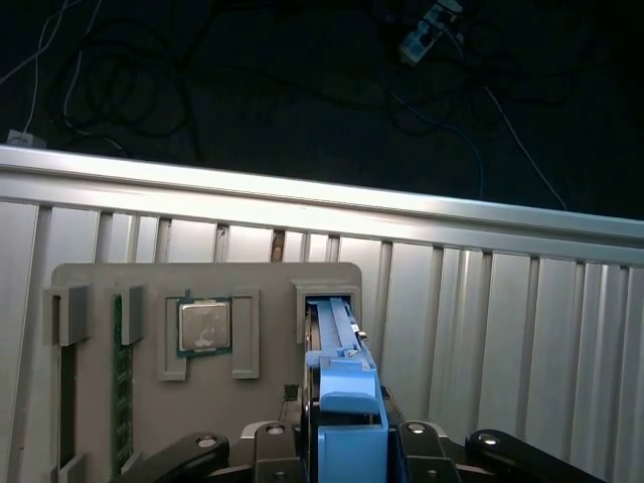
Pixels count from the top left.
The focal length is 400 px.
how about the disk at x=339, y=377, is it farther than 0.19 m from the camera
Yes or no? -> no
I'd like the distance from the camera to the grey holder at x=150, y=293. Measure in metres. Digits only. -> 0.261
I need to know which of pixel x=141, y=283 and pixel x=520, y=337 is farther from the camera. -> pixel x=520, y=337
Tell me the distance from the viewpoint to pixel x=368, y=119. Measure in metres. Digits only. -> 1.156
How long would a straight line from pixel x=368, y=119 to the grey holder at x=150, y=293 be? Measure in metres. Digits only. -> 1.012
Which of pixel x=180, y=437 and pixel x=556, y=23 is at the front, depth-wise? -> pixel x=180, y=437
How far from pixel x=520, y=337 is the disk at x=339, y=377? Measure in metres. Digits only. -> 0.237
